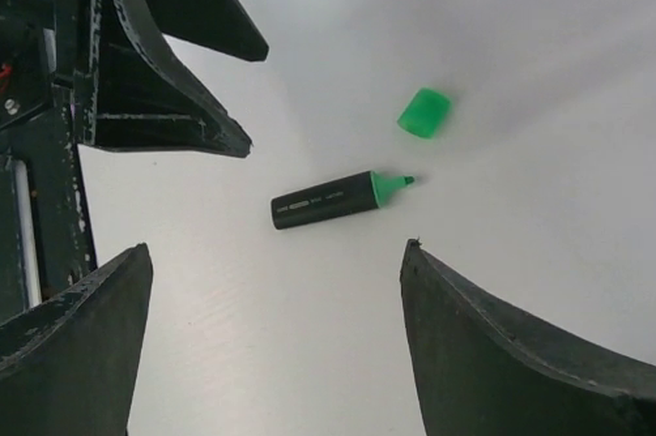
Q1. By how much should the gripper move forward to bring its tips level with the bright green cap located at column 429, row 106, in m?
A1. 0.209 m

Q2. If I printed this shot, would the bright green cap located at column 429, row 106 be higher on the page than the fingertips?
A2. yes

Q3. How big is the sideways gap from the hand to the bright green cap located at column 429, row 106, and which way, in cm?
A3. 10.3 cm right

